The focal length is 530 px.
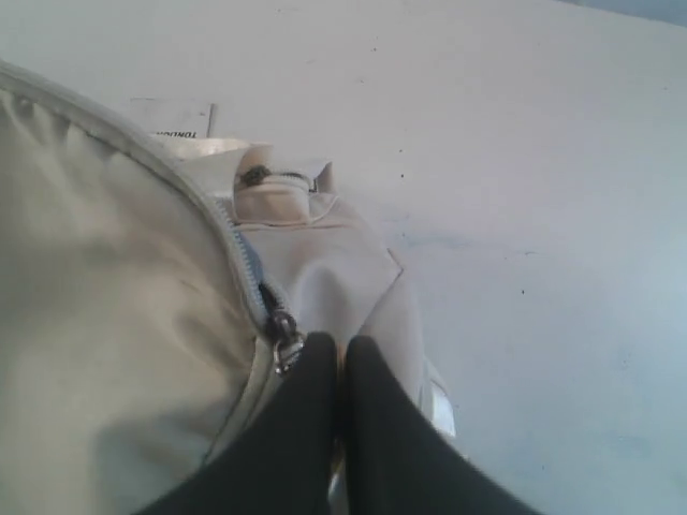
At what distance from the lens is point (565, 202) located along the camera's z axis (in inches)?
15.49

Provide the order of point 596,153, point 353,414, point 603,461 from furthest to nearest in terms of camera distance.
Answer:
point 596,153 > point 603,461 > point 353,414

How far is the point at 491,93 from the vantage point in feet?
1.428

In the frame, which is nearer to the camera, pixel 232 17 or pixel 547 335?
pixel 547 335

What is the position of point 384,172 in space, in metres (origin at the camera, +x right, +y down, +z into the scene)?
(0.033, -0.049, 0.410)

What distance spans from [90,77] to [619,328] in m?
0.457

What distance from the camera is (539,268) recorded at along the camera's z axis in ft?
1.228

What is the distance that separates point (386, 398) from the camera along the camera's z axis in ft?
0.292

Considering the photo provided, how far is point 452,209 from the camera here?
395mm

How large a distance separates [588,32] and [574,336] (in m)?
0.266

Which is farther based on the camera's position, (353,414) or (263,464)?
(353,414)

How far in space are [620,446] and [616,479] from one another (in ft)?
0.062

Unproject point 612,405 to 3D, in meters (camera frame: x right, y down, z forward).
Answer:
(0.170, 0.107, 0.336)

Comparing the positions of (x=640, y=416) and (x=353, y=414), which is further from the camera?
(x=640, y=416)

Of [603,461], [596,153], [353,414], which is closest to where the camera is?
[353,414]

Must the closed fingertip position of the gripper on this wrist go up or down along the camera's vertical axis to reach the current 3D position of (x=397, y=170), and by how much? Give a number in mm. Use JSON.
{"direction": "up", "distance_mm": 82}

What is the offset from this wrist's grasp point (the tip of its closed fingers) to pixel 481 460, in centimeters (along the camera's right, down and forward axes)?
(8.6, 10.7, 20.7)

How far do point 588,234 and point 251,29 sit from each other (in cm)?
32.8

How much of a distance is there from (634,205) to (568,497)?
207mm

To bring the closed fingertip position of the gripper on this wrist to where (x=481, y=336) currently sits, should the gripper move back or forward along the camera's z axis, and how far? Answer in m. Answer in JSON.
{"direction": "forward", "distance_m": 0.237}

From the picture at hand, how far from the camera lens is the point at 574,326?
1.172 ft

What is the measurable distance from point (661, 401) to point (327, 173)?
0.890 ft

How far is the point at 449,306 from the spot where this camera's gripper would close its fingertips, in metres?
0.258

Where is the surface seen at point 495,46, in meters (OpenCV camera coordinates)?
(0.131, -0.161, 0.454)

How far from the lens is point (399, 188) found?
0.404 metres

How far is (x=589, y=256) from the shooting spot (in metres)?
0.376

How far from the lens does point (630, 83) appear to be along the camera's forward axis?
0.433m
